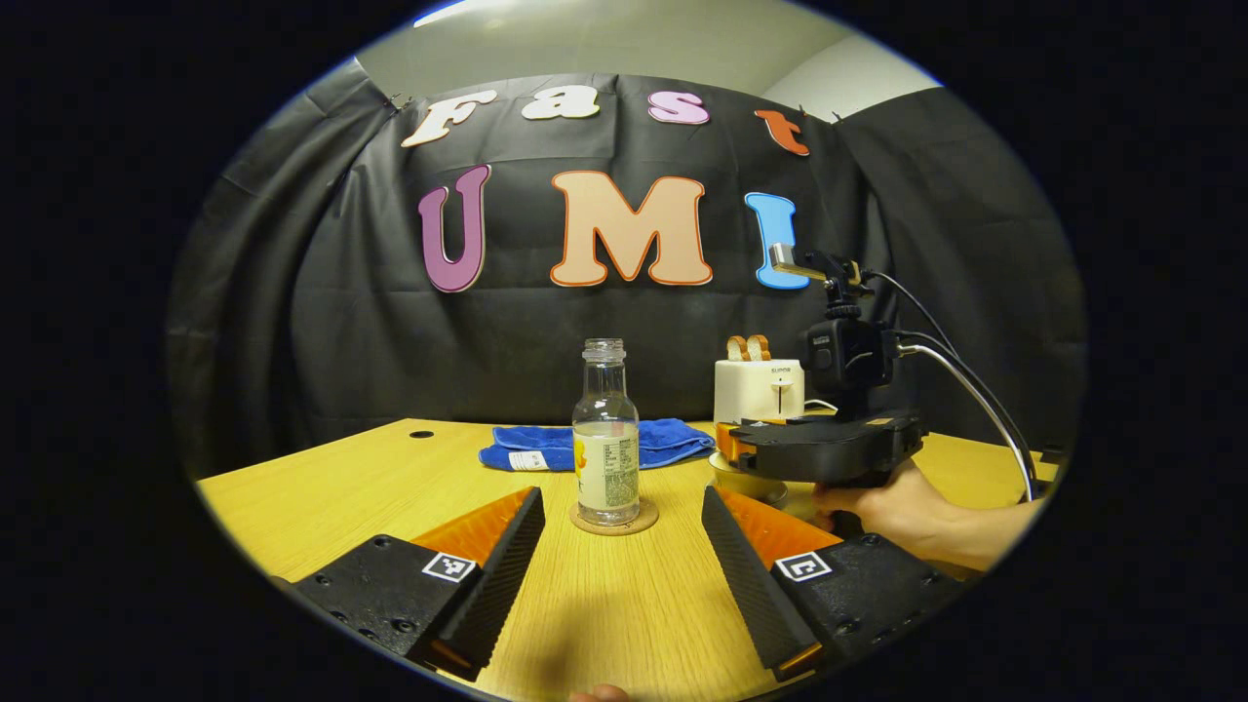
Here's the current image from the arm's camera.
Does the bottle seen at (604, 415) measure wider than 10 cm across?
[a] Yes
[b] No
b
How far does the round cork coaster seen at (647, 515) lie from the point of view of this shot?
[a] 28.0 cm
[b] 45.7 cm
a
